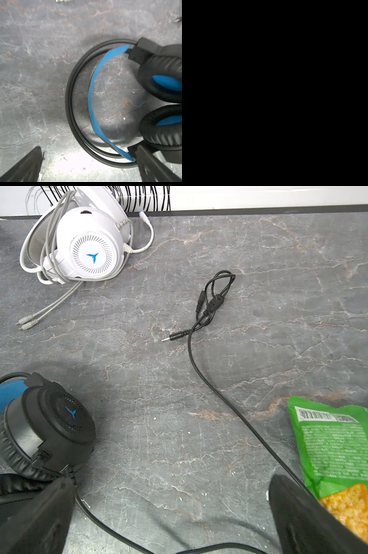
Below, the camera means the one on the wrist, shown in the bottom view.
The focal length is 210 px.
- how far away is the white headphones @ x=87, y=247 from the camera in this shot
Give it in metres. Just the number.
= 0.295
- How far into the scene is pixel x=99, y=322, counting from the camera? Give it in metres. Just the number.
= 0.328
- How far is the white headphones @ x=87, y=247 located from pixel x=308, y=397? Give it in metres. Just the number.
= 0.350
